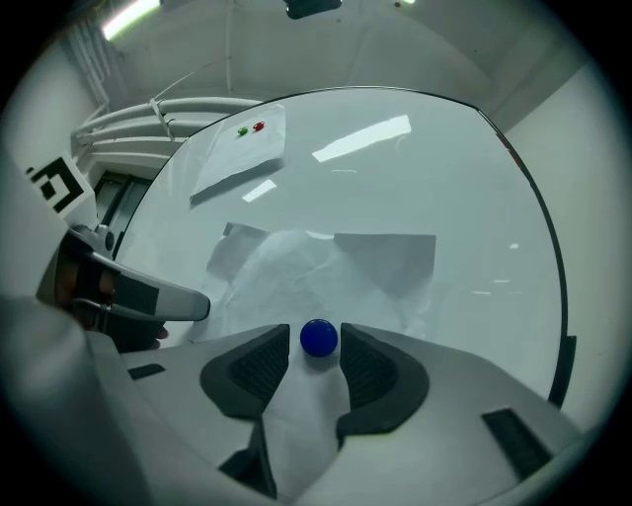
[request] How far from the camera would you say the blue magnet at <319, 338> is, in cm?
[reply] ~10.3 centimeters
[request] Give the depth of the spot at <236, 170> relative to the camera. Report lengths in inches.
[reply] ~8.2 inches
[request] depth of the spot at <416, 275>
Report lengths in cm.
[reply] ~10.5 centimeters
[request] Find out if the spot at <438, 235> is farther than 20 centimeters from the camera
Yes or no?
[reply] no
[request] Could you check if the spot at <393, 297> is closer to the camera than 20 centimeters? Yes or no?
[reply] yes
